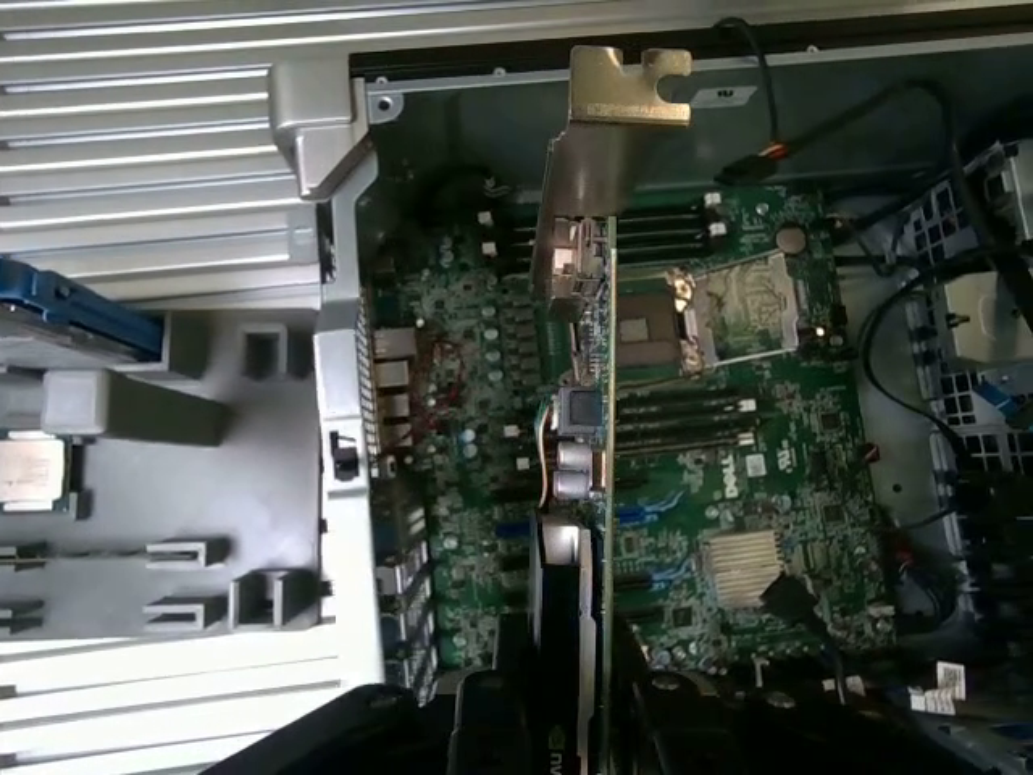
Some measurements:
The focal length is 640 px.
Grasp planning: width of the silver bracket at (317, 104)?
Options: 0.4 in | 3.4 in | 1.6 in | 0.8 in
1.6 in

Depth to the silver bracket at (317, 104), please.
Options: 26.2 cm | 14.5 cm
26.2 cm

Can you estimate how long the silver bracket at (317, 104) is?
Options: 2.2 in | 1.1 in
2.2 in

